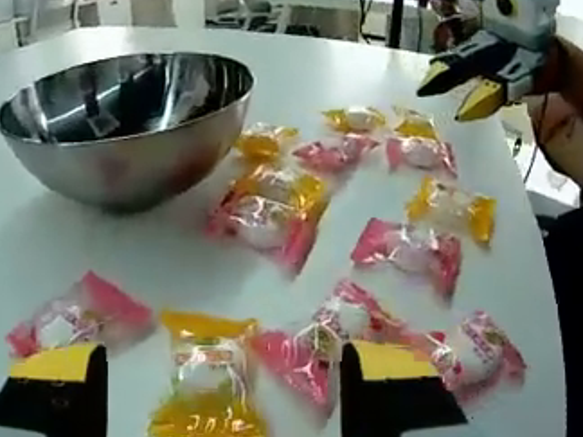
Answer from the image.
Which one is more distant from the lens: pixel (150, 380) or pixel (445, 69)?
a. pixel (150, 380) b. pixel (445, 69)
b
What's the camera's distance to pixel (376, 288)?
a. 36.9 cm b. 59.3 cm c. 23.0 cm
c
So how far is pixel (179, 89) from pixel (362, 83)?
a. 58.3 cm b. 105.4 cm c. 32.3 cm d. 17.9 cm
c
